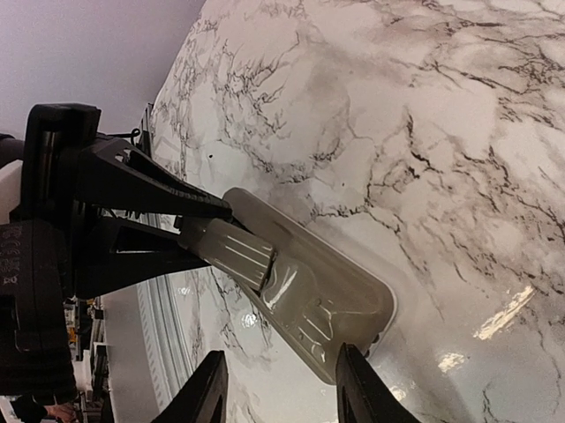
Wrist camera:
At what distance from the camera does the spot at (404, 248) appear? About 11.1cm.
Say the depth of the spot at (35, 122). About 9.5cm.
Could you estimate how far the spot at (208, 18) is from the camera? About 40.2cm.
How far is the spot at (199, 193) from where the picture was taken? About 15.1cm.
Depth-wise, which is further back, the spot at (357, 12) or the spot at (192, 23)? The spot at (192, 23).
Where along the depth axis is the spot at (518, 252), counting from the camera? About 7.6cm.
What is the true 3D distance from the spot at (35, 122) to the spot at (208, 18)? About 40.3cm.
